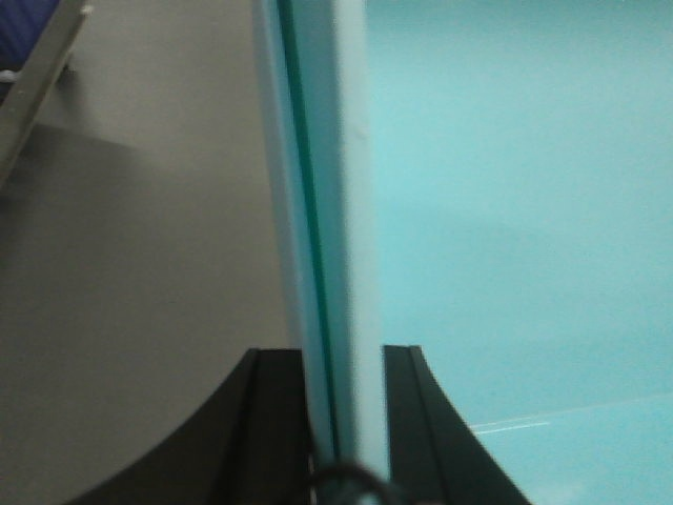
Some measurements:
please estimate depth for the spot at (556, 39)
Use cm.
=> 17.7
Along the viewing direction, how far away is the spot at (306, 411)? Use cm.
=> 8.8
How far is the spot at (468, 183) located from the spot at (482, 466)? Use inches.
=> 5.2
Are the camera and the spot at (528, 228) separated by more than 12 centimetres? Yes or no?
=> yes
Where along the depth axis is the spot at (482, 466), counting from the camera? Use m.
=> 0.073
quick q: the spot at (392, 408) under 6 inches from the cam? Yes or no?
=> yes
